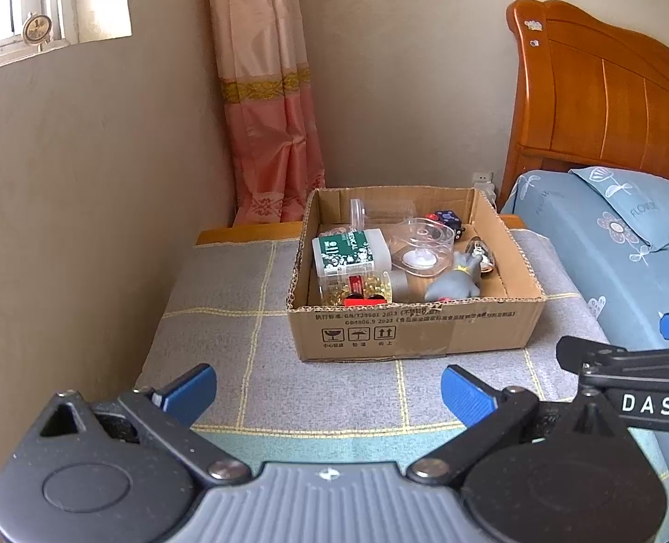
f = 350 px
Which object lies further away from the lens, the spot at column 235, row 470 or the spot at column 331, row 168?
the spot at column 331, row 168
depth of the spot at column 296, row 88
Use inches.
29.4 inches
Tell me how far into the scene the spot at column 178, row 298 sits, measured from the camera. Use inches.
16.6 inches
Let me know the depth of the spot at column 474, row 29. Use inches.
34.3 inches
Next, the distance between the spot at column 178, row 298 and the spot at column 296, row 88. Use inches.
23.2 inches
Distance of the spot at column 311, row 379 from the lens? Use inches.
12.9 inches
Find the distance between the spot at column 604, row 214 and the camera. Use inches.
30.6 inches
